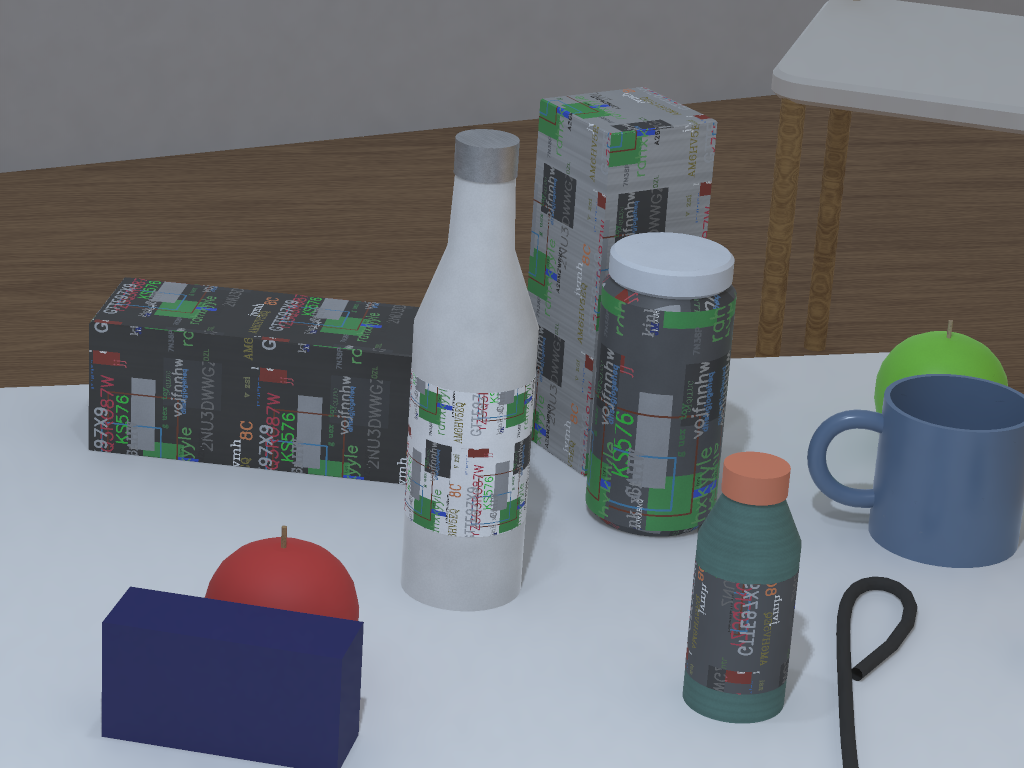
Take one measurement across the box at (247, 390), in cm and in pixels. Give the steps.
Physical size: about 10.1 cm
Opposite edges: (240, 466), (258, 291)
Size in the image = sqrt((258 - 240)^2 + (466 - 291)^2) = 176 px
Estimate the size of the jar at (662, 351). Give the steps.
Physical size: about 15.7 cm
Opposite edges: (645, 535), (674, 233)
Size in the image = sqrt((674 - 645)^2 + (535 - 233)^2) = 303 px
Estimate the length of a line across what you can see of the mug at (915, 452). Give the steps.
Physical size: about 10.2 cm
Opposite edges: (915, 375), (915, 561)
Size in the image = 561 - 375 = 186 px
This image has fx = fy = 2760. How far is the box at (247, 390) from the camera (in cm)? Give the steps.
Distance from the camera = focal length * physical size / size in the image = 2760 * 10.1 / 176 = 158.4 cm
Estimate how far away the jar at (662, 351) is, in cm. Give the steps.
Distance from the camera = focal length * physical size / size in the image = 2760 * 15.7 / 303 = 143.0 cm
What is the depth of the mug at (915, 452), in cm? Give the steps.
Distance from the camera = focal length * physical size / size in the image = 2760 * 10.2 / 186 = 151.4 cm
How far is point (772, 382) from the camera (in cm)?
165.2
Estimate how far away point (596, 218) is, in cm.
145.5
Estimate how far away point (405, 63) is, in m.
4.276
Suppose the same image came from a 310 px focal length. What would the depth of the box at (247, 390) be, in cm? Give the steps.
Distance from the camera = focal length * physical size / size in the image = 310 * 10.1 / 176 = 17.8 cm
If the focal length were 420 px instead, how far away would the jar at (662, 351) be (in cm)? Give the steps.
Distance from the camera = focal length * physical size / size in the image = 420 * 15.7 / 303 = 21.8 cm
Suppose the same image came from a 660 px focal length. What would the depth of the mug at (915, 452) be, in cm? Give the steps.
Distance from the camera = focal length * physical size / size in the image = 660 * 10.2 / 186 = 36.2 cm
